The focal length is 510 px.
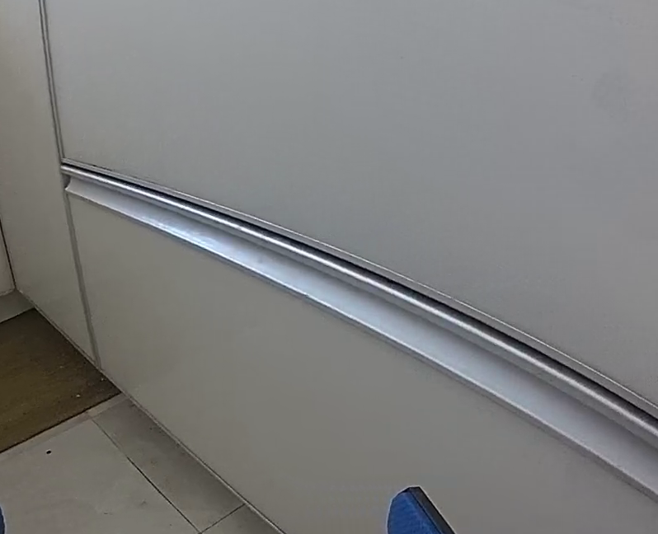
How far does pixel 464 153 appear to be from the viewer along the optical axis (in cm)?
25.4

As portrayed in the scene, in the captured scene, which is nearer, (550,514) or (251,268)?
(550,514)

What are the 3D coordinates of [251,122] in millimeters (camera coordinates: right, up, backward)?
(-49, 102, -345)

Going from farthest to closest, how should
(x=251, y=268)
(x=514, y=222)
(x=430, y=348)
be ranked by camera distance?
(x=251, y=268) → (x=430, y=348) → (x=514, y=222)

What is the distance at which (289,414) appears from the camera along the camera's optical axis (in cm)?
41.5

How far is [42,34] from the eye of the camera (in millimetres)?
498

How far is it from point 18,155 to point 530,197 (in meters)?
0.724

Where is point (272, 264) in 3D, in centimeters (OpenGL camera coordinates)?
(-4.2, 0.1, -37.6)

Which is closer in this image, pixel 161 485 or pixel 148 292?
pixel 148 292

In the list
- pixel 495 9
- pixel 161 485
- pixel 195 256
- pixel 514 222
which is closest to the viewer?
pixel 495 9

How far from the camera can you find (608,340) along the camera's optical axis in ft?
0.740

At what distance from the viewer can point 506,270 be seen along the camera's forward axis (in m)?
0.257

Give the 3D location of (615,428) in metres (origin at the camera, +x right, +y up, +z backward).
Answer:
(0.159, -0.074, -0.232)

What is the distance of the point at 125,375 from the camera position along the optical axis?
0.636m

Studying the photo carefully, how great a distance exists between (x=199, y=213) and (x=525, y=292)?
0.267 m

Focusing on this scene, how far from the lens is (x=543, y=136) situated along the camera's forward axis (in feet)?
0.736

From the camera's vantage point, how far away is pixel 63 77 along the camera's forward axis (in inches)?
19.79

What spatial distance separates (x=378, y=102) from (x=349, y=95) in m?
0.021

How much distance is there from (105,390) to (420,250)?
69.5 cm

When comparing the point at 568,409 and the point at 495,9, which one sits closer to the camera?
the point at 495,9

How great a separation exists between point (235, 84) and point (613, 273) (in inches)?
10.51

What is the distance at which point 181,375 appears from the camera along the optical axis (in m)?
0.522
